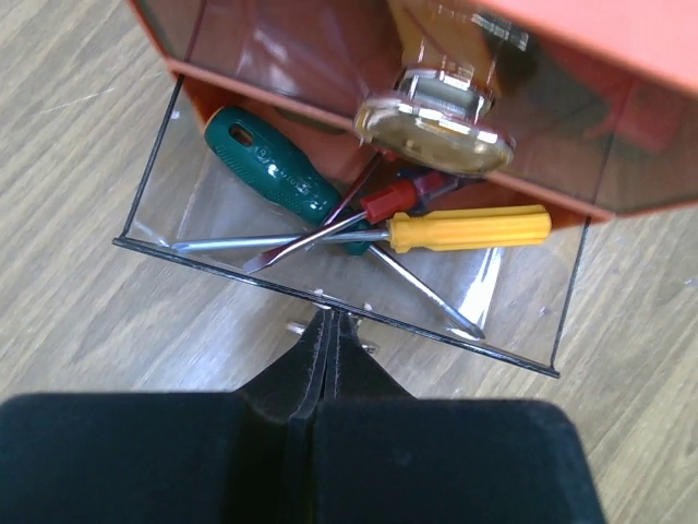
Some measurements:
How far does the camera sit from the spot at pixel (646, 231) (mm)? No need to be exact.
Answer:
238 mm
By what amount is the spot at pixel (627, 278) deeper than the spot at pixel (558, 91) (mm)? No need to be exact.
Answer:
142 mm
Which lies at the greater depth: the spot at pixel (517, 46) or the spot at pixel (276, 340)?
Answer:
the spot at pixel (276, 340)
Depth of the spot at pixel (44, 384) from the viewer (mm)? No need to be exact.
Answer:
195 mm
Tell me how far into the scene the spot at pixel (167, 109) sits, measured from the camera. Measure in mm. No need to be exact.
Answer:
202 mm
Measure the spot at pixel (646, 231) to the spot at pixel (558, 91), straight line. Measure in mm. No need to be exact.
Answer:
189 mm
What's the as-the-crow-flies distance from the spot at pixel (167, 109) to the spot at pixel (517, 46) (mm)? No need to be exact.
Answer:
171 mm
